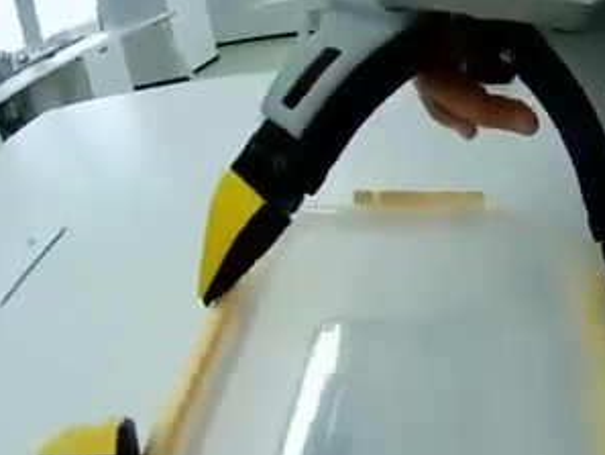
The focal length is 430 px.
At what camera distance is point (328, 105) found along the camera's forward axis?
0.141 meters

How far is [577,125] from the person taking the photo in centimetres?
11.9

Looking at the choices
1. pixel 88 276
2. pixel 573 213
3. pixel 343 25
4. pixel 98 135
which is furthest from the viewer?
pixel 98 135

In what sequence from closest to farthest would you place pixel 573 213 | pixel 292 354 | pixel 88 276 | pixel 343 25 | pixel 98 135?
pixel 343 25 < pixel 292 354 < pixel 573 213 < pixel 88 276 < pixel 98 135

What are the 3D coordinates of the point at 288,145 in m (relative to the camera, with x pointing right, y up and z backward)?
(-0.005, 0.027, -0.144)

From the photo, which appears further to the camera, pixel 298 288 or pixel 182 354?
pixel 298 288

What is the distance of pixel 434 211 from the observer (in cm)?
31.3

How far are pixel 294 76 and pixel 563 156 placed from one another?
1.017ft

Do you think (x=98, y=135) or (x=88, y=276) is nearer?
(x=88, y=276)

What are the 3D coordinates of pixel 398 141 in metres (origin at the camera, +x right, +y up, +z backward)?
(0.093, 0.085, -0.411)

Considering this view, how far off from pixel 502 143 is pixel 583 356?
254 millimetres

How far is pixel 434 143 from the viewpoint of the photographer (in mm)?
394

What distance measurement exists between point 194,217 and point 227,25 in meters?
4.985

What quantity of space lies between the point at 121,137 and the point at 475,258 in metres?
0.548

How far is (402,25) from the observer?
0.133m

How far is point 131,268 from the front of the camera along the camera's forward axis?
1.100 ft

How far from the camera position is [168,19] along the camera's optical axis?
3478 millimetres

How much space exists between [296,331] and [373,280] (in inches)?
2.37

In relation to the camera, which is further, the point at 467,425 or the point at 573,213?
the point at 573,213

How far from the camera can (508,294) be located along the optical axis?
0.756ft

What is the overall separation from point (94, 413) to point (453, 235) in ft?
0.873

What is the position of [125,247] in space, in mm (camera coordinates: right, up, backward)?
(-160, -18, -362)

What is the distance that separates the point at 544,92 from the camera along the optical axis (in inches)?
5.07
